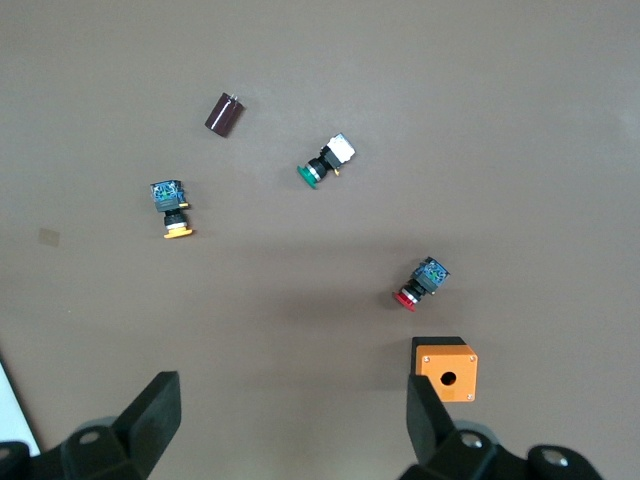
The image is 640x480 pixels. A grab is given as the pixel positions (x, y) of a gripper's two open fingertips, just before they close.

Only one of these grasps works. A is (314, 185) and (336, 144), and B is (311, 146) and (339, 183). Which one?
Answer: B

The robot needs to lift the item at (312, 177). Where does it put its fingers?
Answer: [[314, 145], [341, 180]]

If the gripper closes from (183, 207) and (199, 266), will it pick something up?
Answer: No

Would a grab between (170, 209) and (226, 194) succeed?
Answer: No

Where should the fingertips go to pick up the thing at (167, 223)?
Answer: [[171, 176], [184, 237]]

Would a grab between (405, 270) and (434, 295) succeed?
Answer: Yes

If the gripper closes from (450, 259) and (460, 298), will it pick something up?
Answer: No

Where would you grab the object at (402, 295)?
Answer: [[405, 270], [441, 289]]

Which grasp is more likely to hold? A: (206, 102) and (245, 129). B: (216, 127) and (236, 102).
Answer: A

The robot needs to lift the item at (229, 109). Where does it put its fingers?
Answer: [[210, 106], [241, 126]]

